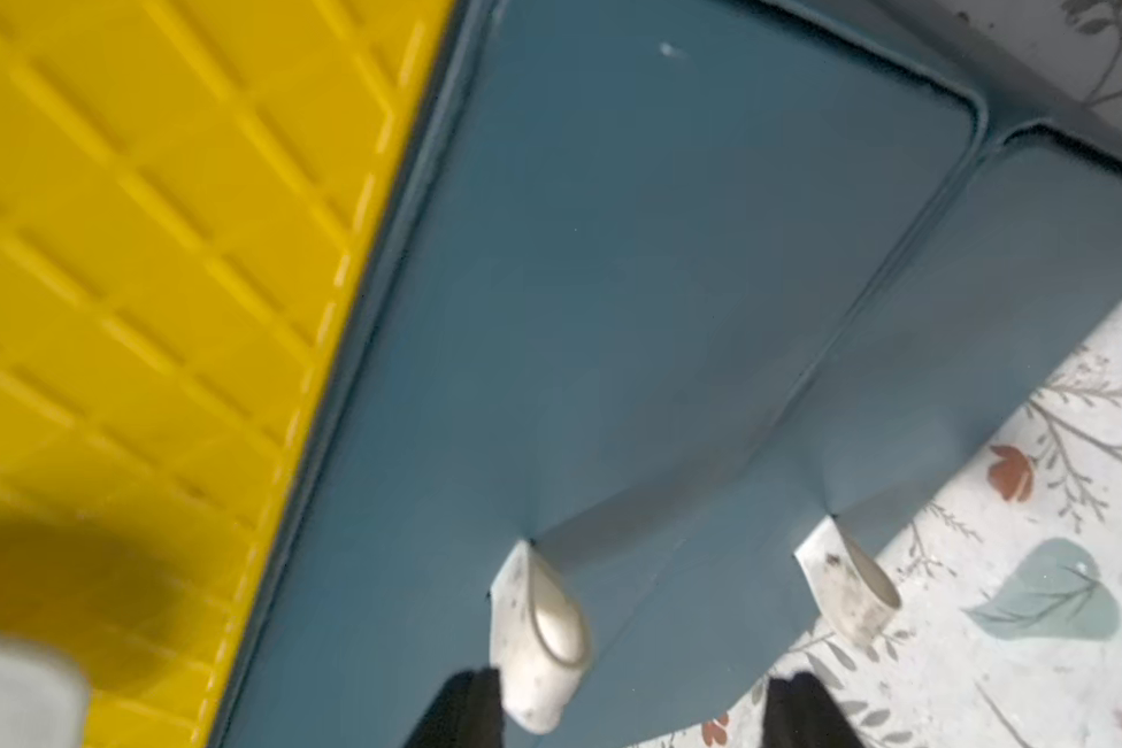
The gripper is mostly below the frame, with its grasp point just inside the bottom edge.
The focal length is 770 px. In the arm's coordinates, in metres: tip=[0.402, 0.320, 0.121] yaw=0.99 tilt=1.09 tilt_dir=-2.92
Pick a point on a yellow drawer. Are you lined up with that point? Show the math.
Yellow drawer: at (9, 14)
Where the gripper would land if it went straight down: (1084, 605)
Error right in the image ≈ 0.020 m, ignoring height (the point only appears left of the landing spot because of the viewpoint)
Error up in the image ≈ 0.056 m
Image right, in the arm's axes = (cos(yaw), sin(yaw)) = (cos(0.99), sin(0.99)) = (0.549, 0.836)
Image up, in the arm's axes = (-sin(yaw), cos(yaw)) = (-0.836, 0.549)
Move = error right · image right + error up · image up = 0.020 · (0.549, 0.836) + 0.056 · (-0.836, 0.549) = (-0.036, 0.047) m
New position = tip + move = (0.402, 0.320) + (-0.036, 0.047) = (0.366, 0.367) m
Distance to move = √((-0.036)² + 0.047²) = 0.059 m
Lined up (within 0.02 m)? 0.059 ≥ 0.02, so no
